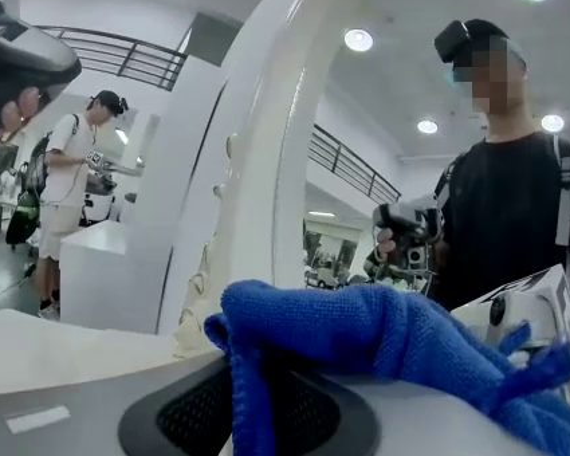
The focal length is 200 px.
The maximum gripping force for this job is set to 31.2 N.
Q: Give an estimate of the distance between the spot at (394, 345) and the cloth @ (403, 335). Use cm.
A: 0.5 cm or so.
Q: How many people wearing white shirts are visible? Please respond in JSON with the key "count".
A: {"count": 1}
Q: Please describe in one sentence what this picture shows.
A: The picture shows a bright indoor space in which a blue cloth lies in the foreground, while two people wearing head-mounted devices stand on either side of a white vertical structure.
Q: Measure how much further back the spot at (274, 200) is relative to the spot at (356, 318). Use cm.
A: 9.5 cm.
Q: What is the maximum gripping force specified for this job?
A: 31.2 N
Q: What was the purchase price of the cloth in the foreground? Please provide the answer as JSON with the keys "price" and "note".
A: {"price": null, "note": "The price of the cloth cannot be determined from the photo."}
